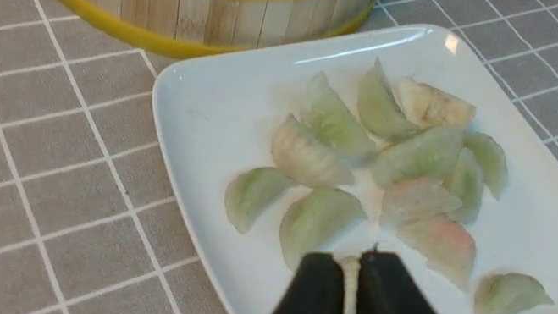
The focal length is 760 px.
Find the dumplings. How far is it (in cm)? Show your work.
Location: (328, 220)
Edge pixels: (281, 244), (353, 196)
Size in pixels = sqrt((353 - 281)^2 + (244 - 196)^2) = 87 px
Real size: about 4.8 cm
Depth = focal length * real size / size in pixels = 760 * 4.8 / 87 = 41.9 cm
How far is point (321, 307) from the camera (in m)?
0.095
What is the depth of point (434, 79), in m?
0.533
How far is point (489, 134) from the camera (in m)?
0.510
